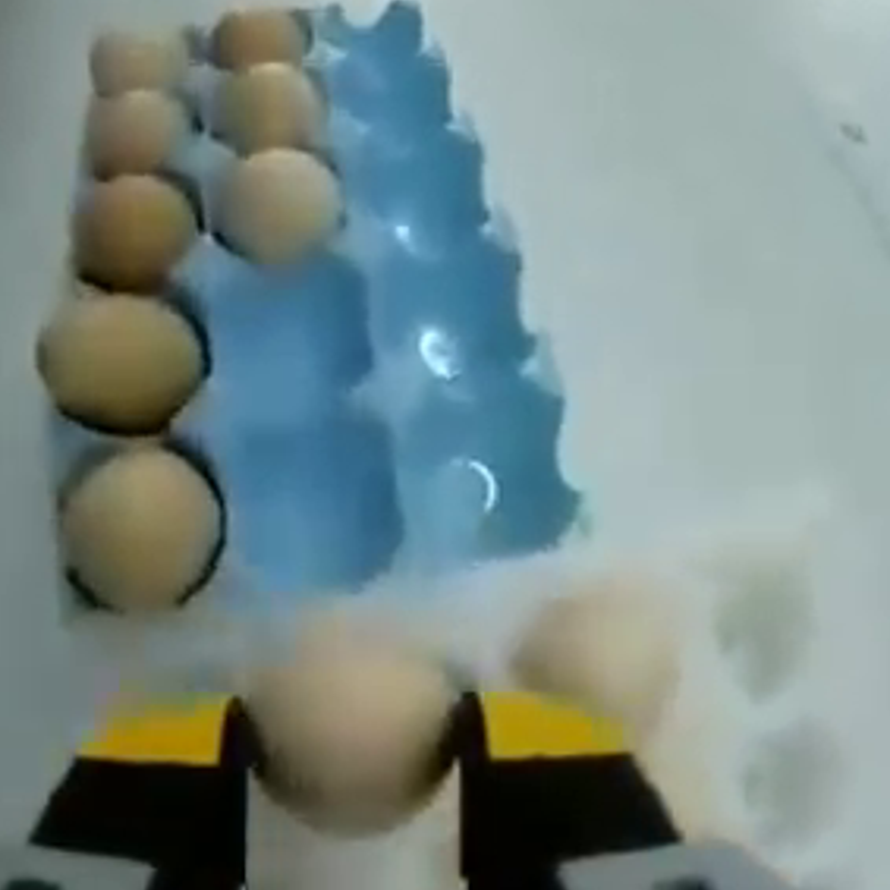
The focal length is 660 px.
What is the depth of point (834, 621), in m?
0.15
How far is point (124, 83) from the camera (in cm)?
23.1
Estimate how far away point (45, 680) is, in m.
0.17
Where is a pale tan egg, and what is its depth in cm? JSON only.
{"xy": [350, 718], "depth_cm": 10.1}
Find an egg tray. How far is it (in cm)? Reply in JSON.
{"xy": [369, 426], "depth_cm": 17.6}
